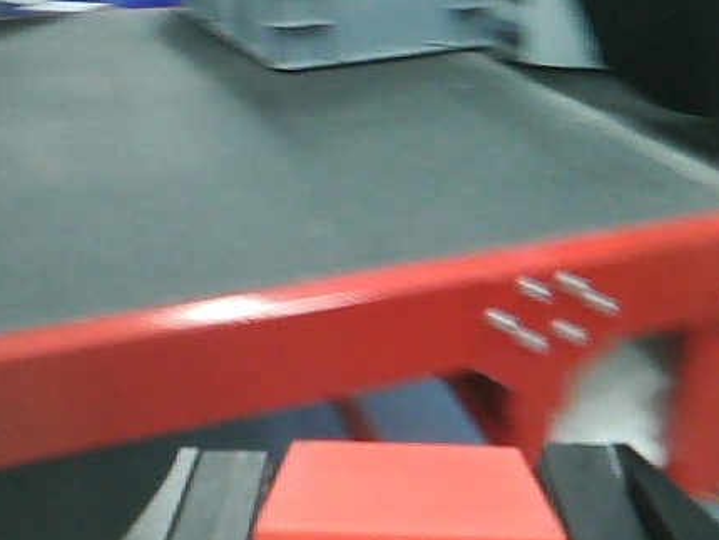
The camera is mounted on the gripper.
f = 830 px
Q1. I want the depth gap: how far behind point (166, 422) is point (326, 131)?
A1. ~0.164 m.

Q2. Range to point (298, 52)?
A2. ~1.435 m.

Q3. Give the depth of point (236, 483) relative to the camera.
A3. ~0.101 m.

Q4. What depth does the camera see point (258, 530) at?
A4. ~0.090 m.

